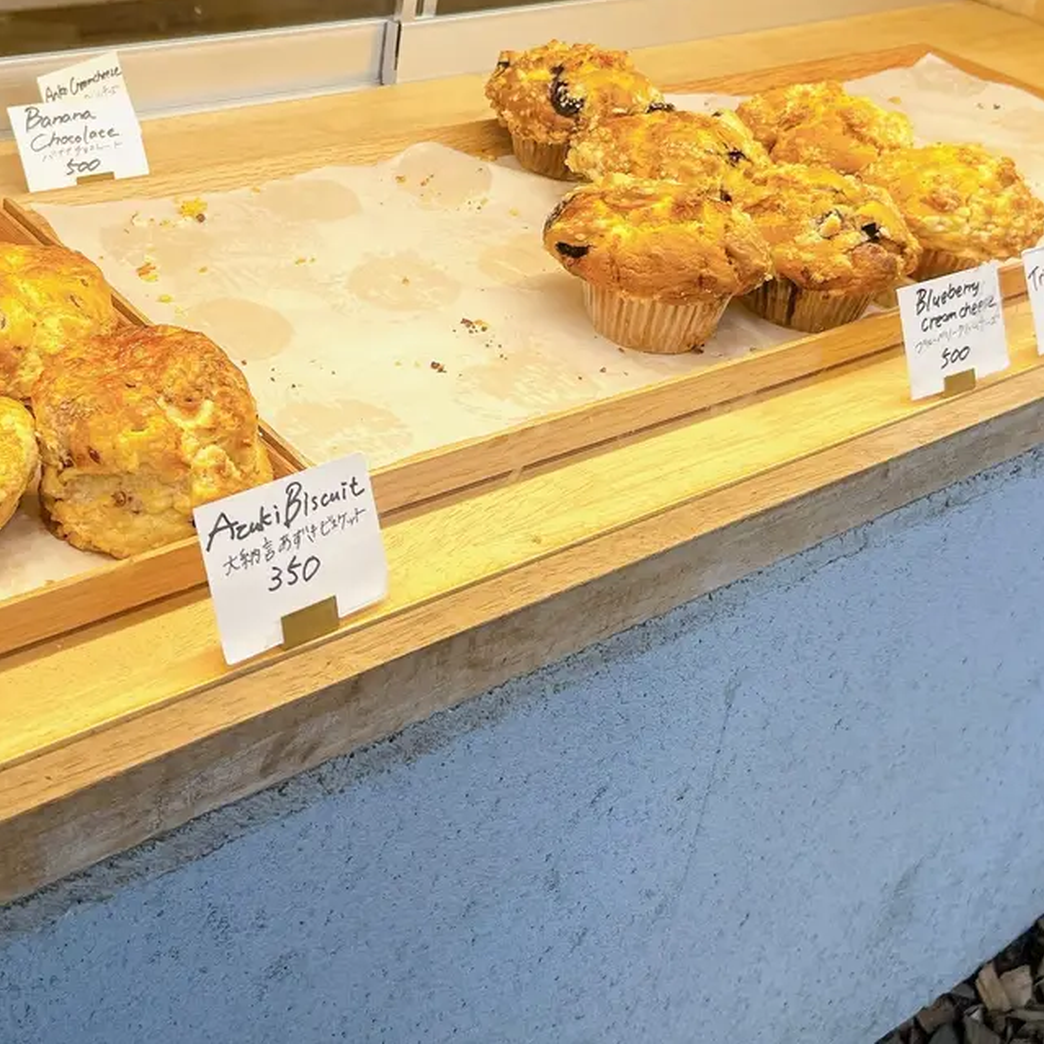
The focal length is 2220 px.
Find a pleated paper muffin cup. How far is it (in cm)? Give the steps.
Position in the image: (651, 319)
Endpoints: (584, 309), (718, 325)
Size in the image = √((718 − 584)² + (325 − 309)²) = 135 px
Actual size ≈ 5.4 cm
Distance from the camera = focal length × actual size ÷ size in the image = 2220 × 5.4 ÷ 135 = 88.8 cm
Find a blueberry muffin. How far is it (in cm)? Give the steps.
Position in the image: (657, 258)
Endpoints: (543, 234), (765, 280)
Size in the image = √((765 − 543)² + (280 − 234)²) = 227 px
Actual size ≈ 9.0 cm
Distance from the camera = focal length × actual size ÷ size in the image = 2220 × 9.0 ÷ 227 = 88.0 cm
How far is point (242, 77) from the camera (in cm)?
108.0
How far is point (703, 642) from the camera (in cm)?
83.2
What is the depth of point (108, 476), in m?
0.727
